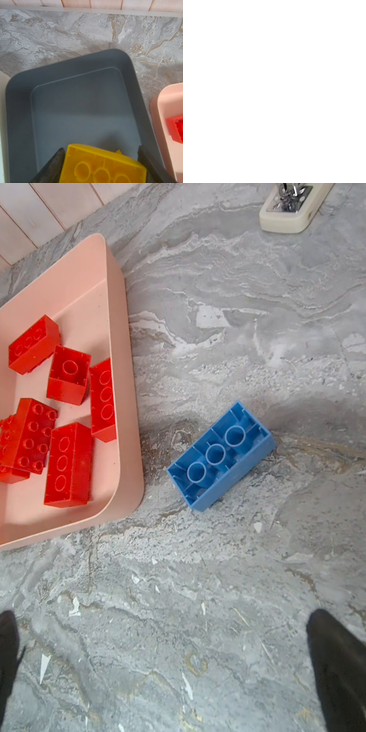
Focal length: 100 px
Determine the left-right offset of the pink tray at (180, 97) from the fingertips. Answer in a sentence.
It's 14 centimetres to the right.

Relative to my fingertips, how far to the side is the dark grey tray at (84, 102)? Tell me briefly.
3 centimetres to the left.

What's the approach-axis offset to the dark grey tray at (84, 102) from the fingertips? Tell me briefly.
Roughly 9 centimetres.

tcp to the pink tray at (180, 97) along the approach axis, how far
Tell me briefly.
About 9 centimetres along the axis.

